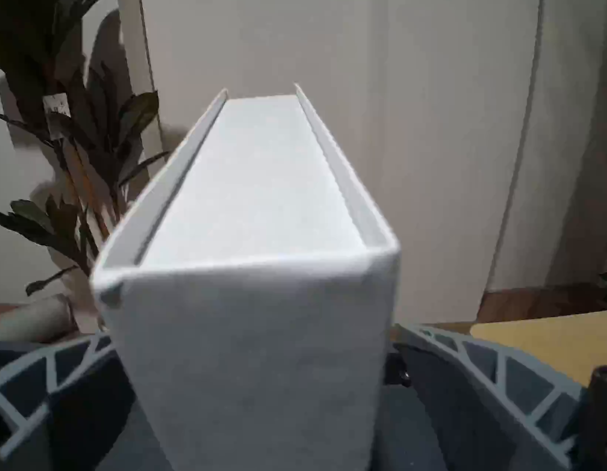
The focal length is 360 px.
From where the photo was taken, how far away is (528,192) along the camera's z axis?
4.944 feet

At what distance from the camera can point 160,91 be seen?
4.108ft

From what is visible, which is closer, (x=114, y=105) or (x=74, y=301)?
(x=114, y=105)

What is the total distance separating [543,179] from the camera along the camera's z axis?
148.2 cm

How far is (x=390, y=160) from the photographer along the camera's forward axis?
4.024 ft

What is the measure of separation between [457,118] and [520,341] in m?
0.903

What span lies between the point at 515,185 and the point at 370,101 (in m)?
0.741

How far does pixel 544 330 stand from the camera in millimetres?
480

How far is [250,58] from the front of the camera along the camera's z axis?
3.976 feet

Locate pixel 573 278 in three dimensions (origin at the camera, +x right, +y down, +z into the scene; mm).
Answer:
(1402, 225, 1753)

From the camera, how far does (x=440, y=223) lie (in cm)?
135.3

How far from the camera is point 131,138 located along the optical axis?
1.091 metres

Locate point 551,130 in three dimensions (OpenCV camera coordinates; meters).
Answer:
(1.019, -0.424, 1.381)

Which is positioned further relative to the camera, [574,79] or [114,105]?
[574,79]

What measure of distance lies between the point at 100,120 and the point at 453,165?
1.173 meters

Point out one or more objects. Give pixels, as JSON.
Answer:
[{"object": "white hardcover book", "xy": [252, 374]}]

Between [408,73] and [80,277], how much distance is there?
1489mm

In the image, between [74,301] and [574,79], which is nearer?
[574,79]
